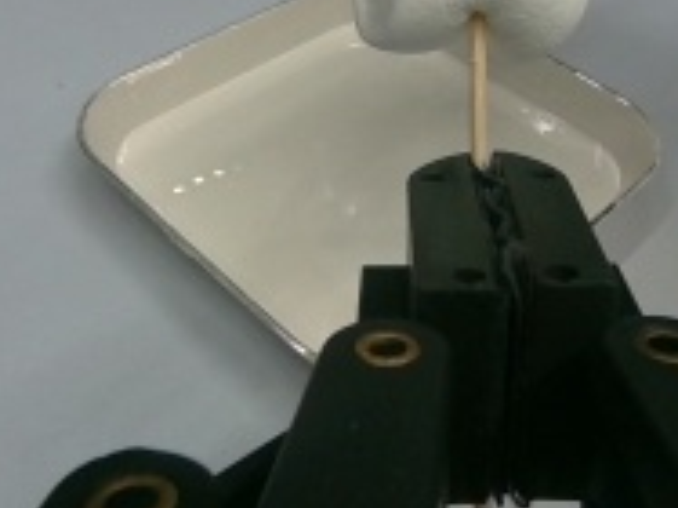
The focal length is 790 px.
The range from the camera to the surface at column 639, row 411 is 6.5 cm.
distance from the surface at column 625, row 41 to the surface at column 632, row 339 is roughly 28.4 cm
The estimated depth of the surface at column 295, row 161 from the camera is 27.0 cm.
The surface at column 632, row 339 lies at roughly 7.3 cm from the camera.
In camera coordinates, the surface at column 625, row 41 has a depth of 32.2 cm.
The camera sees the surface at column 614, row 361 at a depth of 7.0 cm.
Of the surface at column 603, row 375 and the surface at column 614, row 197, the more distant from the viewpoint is the surface at column 614, row 197.
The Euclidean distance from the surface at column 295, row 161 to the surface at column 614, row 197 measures 10.9 cm.
